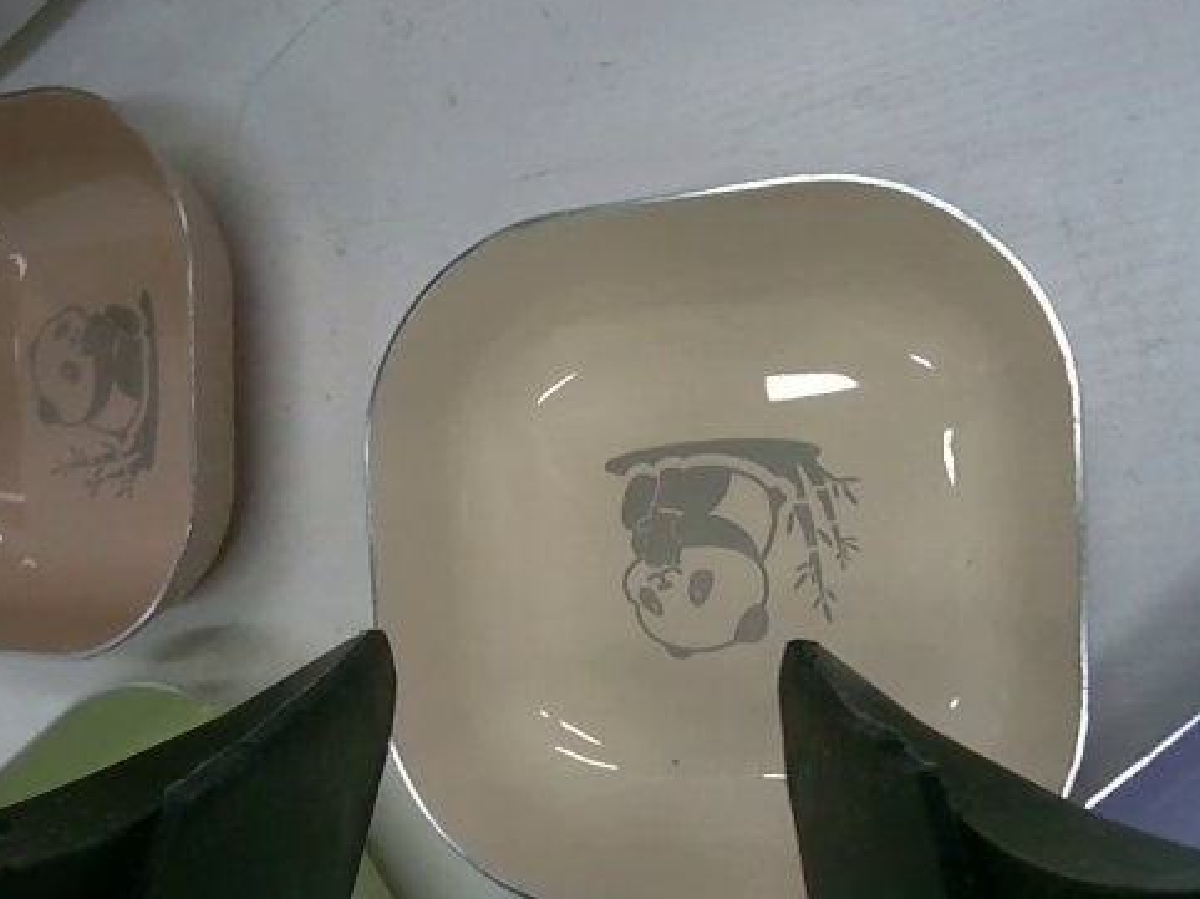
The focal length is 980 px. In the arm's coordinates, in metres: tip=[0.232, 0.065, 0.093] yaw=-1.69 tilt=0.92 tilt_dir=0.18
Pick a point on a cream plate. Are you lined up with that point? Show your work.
Cream plate: pixel (725, 569)
Where the gripper would land, going straight down: (721, 620)
Error right in the image ≈ 0.001 m
Error up in the image ≈ 0.012 m
Image right, in the arm's axes = (cos(yaw), sin(yaw)) = (cos(-1.69), sin(-1.69)) = (-0.119, -0.993)
Image up, in the arm's axes = (-sin(yaw), cos(yaw)) = (0.993, -0.119)
Move = error right × image right + error up × image up = 0.001 × (-0.119, -0.993) + 0.012 × (0.993, -0.119) = (0.012, -0.002) m
New position = tip + move = (0.232, 0.065) + (0.012, -0.002) = (0.244, 0.063) m
Length of the move = √(0.012² + (-0.002)²) = 0.012 m
Lined up (within 0.02 m)? 0.012 < 0.02, so yes
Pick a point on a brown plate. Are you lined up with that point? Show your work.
Brown plate: pixel (16, 367)
Where the gripper would land, going straight down: (721, 620)
Error right in the image ≈ -0.219 m
Error up in the image ≈ 0.067 m
Image right, in the arm's axes = (cos(yaw), sin(yaw)) = (cos(-1.69), sin(-1.69)) = (-0.119, -0.993)
Image up, in the arm's axes = (-sin(yaw), cos(yaw)) = (0.993, -0.119)
Move = error right × image right + error up × image up = -0.219 × (-0.119, -0.993) + 0.067 × (0.993, -0.119) = (0.093, 0.209) m
New position = tip + move = (0.232, 0.065) + (0.093, 0.209) = (0.325, 0.274) m
Length of the move = √(0.093² + 0.209²) = 0.229 m
Lined up (within 0.02 m)? 0.229 ≥ 0.02, so no
